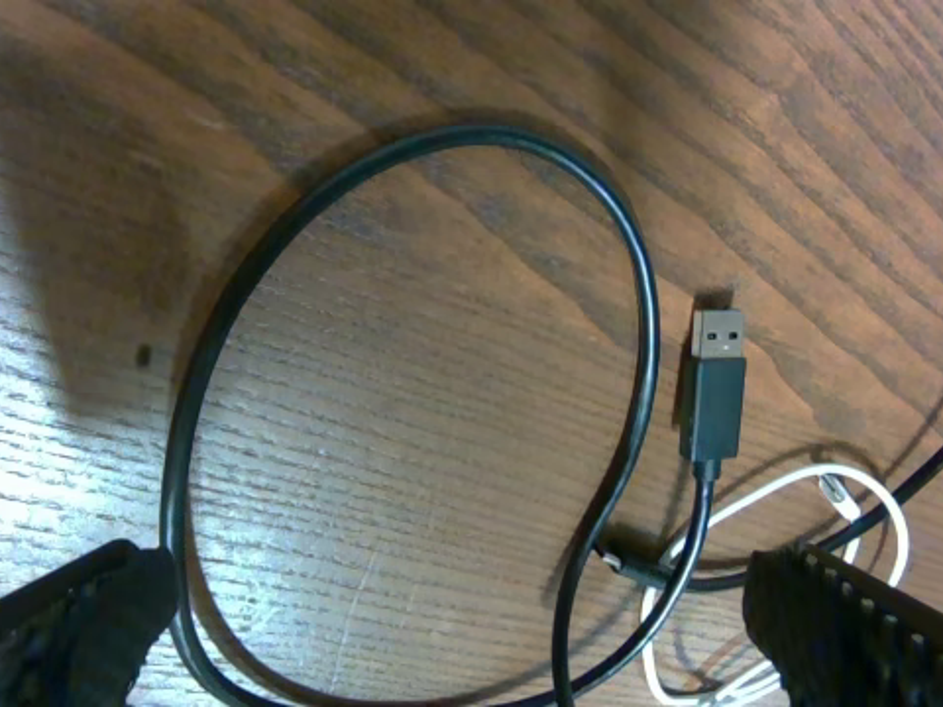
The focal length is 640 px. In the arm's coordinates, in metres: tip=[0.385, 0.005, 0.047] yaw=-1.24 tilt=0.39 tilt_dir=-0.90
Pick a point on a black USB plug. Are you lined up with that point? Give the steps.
Black USB plug: pixel (714, 376)
Spot straight below the gripper: (370, 428)
Gap right in the picture: about 0.088 m
Gap up in the picture: about 0.005 m
Picture right, in the arm's axes = (cos(yaw), sin(yaw)) = (cos(-1.24), sin(-1.24)) = (0.325, -0.946)
Picture up, in the arm's axes = (-sin(yaw), cos(yaw)) = (0.946, 0.325)
Move = gap right * picture right + gap up * picture up = 0.088 * (0.325, -0.946) + 0.005 * (0.946, 0.325) = (0.033, -0.082) m
Target = tip + move = (0.385, 0.005) + (0.033, -0.082) = (0.418, -0.077) m
Length of the move = sqrt(0.033^2 + (-0.082)^2) = 0.088 m
Lined up (within 0.02 m)? 0.088 >= 0.02, so no
